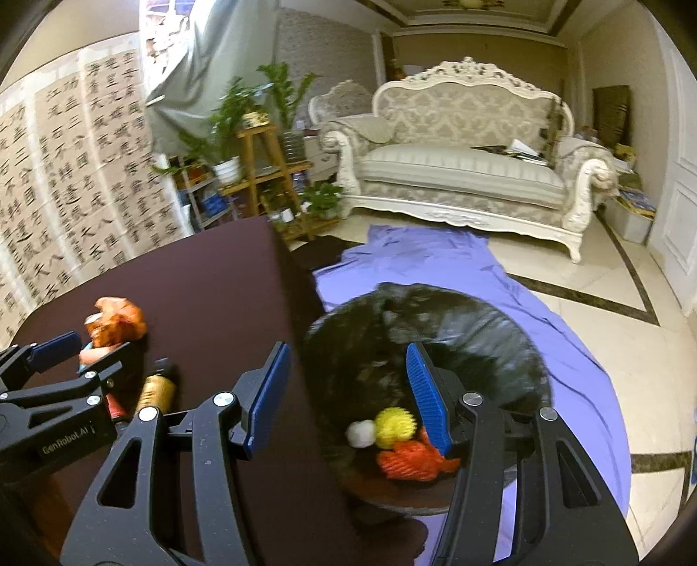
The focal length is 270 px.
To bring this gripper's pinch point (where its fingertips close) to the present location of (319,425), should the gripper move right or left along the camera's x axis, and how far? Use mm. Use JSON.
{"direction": "left", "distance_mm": 20}

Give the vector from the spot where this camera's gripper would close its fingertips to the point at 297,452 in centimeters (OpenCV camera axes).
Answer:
(-3.1, 6.3, 0.3)

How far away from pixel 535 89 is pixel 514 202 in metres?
1.139

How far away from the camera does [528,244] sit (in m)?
1.360

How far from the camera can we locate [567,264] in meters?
1.178

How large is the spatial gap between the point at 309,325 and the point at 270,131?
4.409 feet

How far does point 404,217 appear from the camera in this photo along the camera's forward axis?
1.791 metres

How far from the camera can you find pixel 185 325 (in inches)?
9.11

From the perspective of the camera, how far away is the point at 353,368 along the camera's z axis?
352 millimetres

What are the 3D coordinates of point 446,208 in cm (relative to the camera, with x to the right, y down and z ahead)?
(56.9, -42.8, 146.9)

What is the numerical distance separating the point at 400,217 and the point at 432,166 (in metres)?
0.490

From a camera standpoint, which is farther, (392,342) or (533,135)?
(533,135)

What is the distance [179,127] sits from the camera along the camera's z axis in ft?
3.269

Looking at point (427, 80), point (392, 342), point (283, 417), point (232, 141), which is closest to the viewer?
point (283, 417)

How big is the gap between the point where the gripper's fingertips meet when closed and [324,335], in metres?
0.187

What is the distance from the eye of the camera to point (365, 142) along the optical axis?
1584 mm

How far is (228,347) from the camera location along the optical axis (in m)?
0.205

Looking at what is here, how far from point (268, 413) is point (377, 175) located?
65.14 inches

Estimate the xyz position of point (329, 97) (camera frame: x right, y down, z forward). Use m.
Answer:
(-0.249, -2.316, 2.809)

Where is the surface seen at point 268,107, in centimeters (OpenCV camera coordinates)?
(-45.1, -97.2, 122.6)

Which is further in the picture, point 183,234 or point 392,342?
point 183,234

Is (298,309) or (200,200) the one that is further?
(200,200)

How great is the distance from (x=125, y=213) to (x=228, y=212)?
0.786 m

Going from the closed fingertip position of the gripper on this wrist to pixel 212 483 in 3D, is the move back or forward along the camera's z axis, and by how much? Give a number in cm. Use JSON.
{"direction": "back", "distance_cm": 8.8}

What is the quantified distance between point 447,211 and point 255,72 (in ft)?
4.746

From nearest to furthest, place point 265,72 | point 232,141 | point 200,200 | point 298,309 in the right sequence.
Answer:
point 298,309 → point 265,72 → point 232,141 → point 200,200

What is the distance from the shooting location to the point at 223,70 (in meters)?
1.109
